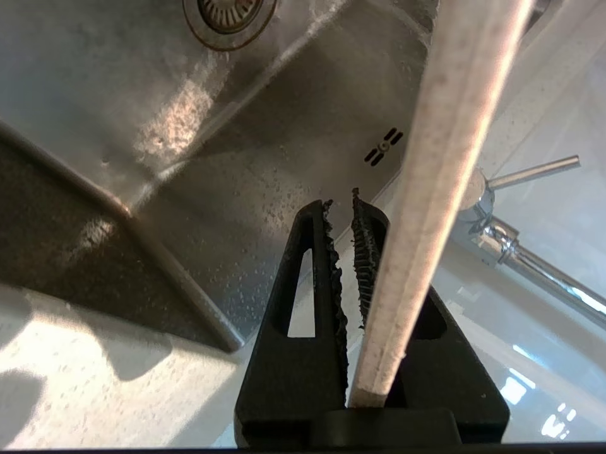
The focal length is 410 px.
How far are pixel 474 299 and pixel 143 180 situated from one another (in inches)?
14.90

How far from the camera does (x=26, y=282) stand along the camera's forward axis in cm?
17.3

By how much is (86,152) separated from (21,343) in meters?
0.250

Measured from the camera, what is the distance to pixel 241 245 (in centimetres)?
41.5

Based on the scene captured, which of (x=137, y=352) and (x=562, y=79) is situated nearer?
(x=137, y=352)

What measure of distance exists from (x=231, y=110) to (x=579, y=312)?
0.415 m

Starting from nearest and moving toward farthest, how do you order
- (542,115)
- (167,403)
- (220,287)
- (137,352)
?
(137,352)
(167,403)
(220,287)
(542,115)

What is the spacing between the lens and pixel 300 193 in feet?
1.386

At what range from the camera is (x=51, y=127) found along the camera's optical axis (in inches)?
13.13

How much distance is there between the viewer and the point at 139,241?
1.378 ft

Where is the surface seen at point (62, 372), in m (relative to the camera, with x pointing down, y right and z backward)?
(0.068, -0.113, -0.188)

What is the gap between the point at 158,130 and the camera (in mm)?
413

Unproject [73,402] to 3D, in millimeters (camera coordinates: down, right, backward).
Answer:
(91, -118, -207)

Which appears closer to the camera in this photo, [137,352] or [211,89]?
[137,352]

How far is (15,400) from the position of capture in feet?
0.575

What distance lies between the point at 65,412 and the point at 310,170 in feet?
0.989

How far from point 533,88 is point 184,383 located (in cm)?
53.0

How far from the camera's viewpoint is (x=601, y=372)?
395 mm

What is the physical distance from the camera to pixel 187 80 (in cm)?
40.5

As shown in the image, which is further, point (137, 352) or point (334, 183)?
point (334, 183)

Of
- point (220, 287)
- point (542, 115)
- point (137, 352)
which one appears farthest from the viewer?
point (542, 115)

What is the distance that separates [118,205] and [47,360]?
0.269 m

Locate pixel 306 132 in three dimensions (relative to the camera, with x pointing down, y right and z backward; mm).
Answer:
(-103, 3, -445)
